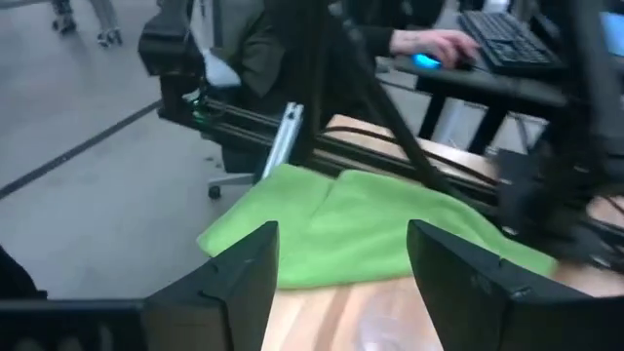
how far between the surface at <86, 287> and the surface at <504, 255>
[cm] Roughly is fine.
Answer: 140
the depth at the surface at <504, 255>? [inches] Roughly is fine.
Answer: 16
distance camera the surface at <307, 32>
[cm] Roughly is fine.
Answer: 38
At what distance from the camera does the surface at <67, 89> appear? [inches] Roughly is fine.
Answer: 88
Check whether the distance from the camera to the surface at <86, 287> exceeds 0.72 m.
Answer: Yes
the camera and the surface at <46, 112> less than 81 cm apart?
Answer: No
